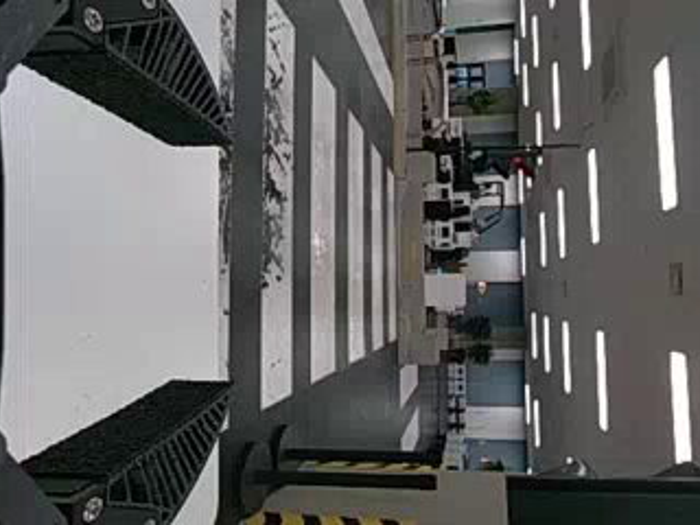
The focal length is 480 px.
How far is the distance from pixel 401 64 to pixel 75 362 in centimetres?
693.9

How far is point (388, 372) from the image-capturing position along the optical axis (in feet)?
19.11

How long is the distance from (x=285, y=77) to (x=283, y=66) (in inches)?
2.61

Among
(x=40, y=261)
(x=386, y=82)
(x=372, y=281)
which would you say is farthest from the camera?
(x=386, y=82)

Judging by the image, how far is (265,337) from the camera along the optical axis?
2.54 m

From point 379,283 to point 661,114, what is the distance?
3.21 m

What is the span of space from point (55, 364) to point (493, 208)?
12.03 meters

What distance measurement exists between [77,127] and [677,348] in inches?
170.18

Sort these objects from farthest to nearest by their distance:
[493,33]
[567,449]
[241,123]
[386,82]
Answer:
[493,33]
[567,449]
[386,82]
[241,123]

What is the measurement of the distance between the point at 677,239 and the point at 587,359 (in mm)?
3521

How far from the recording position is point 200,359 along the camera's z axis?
1.993 feet

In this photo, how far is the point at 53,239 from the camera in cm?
41.6

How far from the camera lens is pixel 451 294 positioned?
29.355ft

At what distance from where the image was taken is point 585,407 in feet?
21.94

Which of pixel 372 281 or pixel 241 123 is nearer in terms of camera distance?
pixel 241 123

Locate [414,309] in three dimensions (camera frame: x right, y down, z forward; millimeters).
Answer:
(1000, 719, 7209)

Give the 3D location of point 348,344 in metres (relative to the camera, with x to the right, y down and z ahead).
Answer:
(0.002, 0.708, 4.127)

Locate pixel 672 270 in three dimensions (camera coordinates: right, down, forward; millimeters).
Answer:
(2634, 64, 3603)

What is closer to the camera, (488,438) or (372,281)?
(372,281)

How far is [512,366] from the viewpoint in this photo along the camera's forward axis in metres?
12.02

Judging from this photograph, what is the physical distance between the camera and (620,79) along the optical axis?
4.88m

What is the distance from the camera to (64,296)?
1.390 ft

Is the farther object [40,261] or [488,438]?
[488,438]
